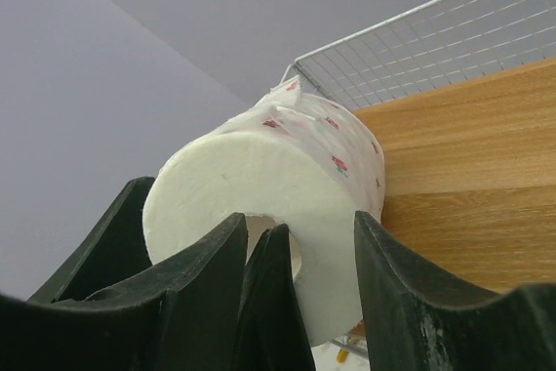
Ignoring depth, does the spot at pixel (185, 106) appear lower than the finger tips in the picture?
Nope

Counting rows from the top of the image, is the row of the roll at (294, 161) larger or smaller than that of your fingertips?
Smaller

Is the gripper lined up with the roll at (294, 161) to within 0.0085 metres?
Nope

